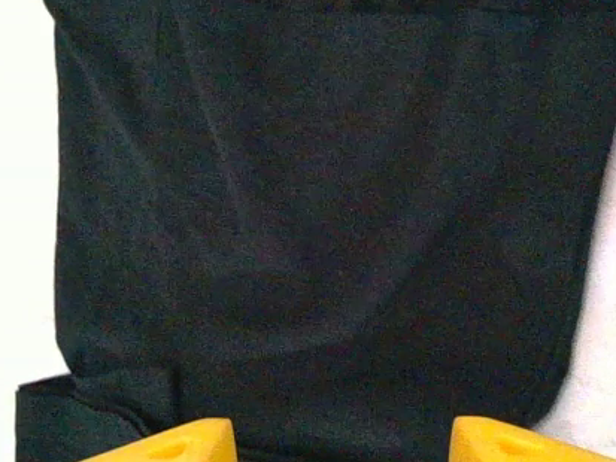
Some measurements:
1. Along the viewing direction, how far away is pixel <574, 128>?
17.2 cm.
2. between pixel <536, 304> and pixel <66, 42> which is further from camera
Pixel <66, 42>.
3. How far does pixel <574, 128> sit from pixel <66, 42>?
25.4 cm.
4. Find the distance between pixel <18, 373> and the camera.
36.6 cm.
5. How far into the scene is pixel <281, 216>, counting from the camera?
23.0 cm.
